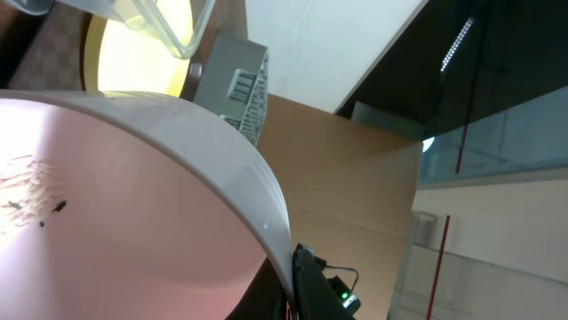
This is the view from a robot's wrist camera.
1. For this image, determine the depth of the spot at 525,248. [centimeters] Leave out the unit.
200.6
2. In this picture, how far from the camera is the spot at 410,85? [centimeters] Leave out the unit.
94.2
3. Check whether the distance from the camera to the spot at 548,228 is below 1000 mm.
no
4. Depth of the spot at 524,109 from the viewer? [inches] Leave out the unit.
78.3
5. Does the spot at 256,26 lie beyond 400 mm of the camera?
yes
